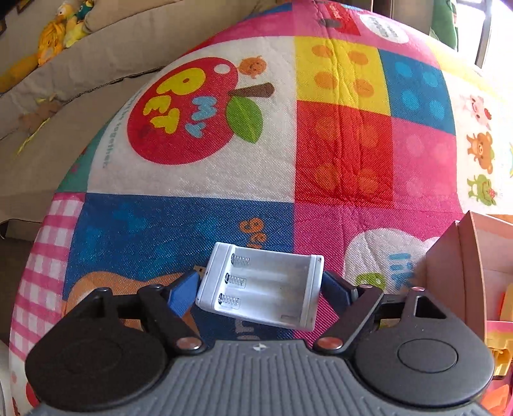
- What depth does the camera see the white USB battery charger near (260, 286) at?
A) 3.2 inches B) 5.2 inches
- B
